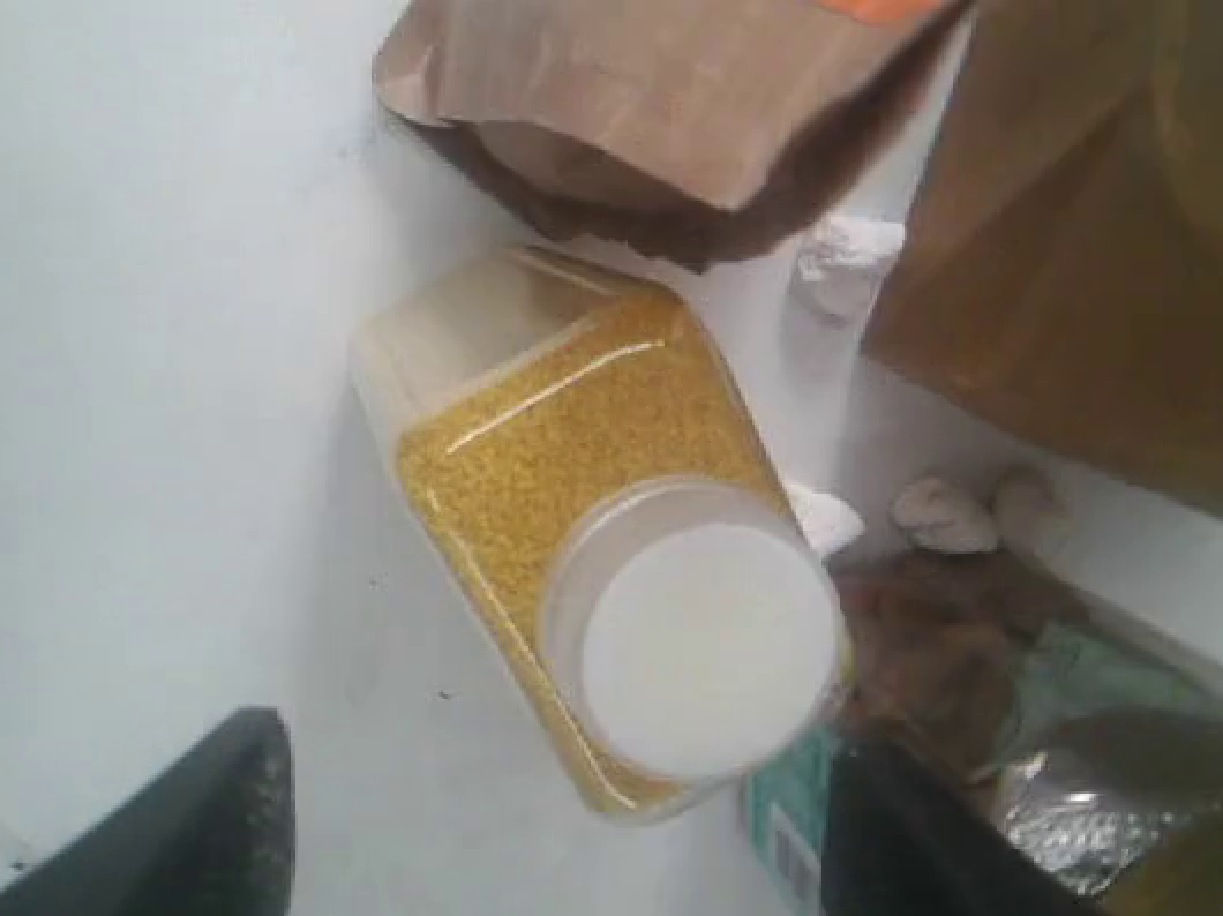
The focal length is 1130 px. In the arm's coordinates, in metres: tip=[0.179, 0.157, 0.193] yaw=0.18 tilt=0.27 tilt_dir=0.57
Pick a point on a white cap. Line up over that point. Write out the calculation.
White cap: at (707, 644)
Spot straight below the gripper: (469, 622)
Error right in the picture ≈ 0.026 m
Error up in the picture ≈ 0.005 m
Picture right, in the arm's axes = (cos(yaw), sin(yaw)) = (cos(0.18), sin(0.18)) = (0.984, 0.179)
Picture up, in the arm's axes = (-sin(yaw), cos(yaw)) = (-0.179, 0.984)
Move = error right · picture right + error up · picture up = 0.026 · (0.984, 0.179) + 0.005 · (-0.179, 0.984) = (0.025, 0.010) m
New position = tip + move = (0.179, 0.157) + (0.025, 0.010) = (0.204, 0.167) m
Distance to move = √(0.025² + 0.010²) = 0.027 m
Lined up before the move (within 0.02 m)? 0.027 ≥ 0.02, so no
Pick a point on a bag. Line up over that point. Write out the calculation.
Bag: at (1124, 254)
Spot straight below the gripper: (469, 622)
Error right in the picture ≈ 0.145 m
Error up in the picture ≈ 0.054 m
Picture right, in the arm's axes = (cos(yaw), sin(yaw)) = (cos(0.18), sin(0.18)) = (0.984, 0.179)
Picture up, in the arm's axes = (-sin(yaw), cos(yaw)) = (-0.179, 0.984)
Move = error right · picture right + error up · picture up = 0.145 · (0.984, 0.179) + 0.054 · (-0.179, 0.984) = (0.133, 0.079) m
New position = tip + move = (0.179, 0.157) + (0.133, 0.079) = (0.312, 0.236) m
Distance to move = √(0.133² + 0.079²) = 0.155 m
Lined up before the move (within 0.02 m)? 0.155 ≥ 0.02, so no
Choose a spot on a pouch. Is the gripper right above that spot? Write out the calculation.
Pouch: at (642, 114)
Spot straight below the gripper: (469, 622)
Error right in the picture ≈ 0.021 m
Error up in the picture ≈ 0.073 m
Picture right, in the arm's axes = (cos(yaw), sin(yaw)) = (cos(0.18), sin(0.18)) = (0.984, 0.179)
Picture up, in the arm's axes = (-sin(yaw), cos(yaw)) = (-0.179, 0.984)
Move = error right · picture right + error up · picture up = 0.021 · (0.984, 0.179) + 0.073 · (-0.179, 0.984) = (0.008, 0.076) m
New position = tip + move = (0.179, 0.157) + (0.008, 0.076) = (0.187, 0.233) m
Distance to move = √(0.008² + 0.076²) = 0.076 m
Lined up (within 0.02 m)? 0.076 ≥ 0.02, so no
